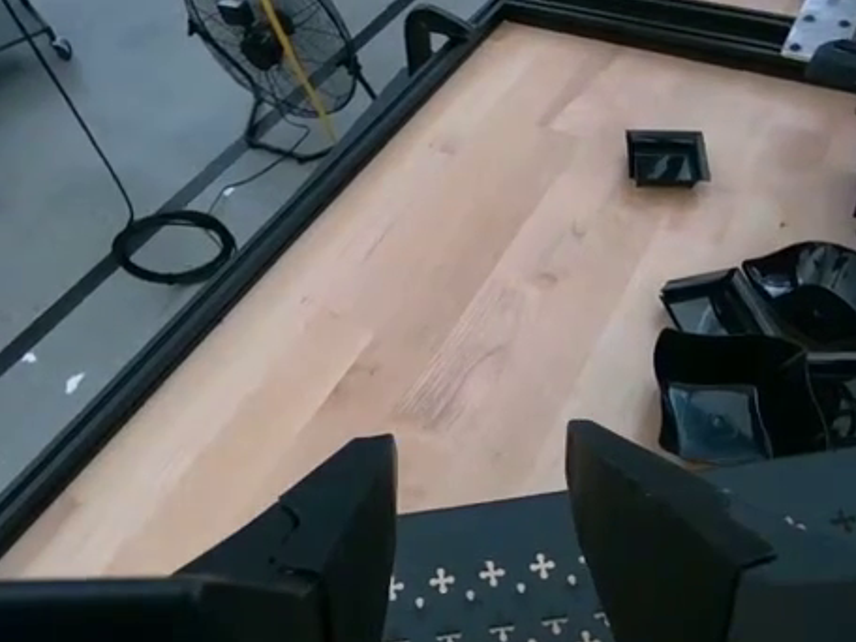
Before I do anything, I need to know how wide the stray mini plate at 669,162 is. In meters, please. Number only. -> 0.061
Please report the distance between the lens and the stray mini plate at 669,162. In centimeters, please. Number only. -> 50.1
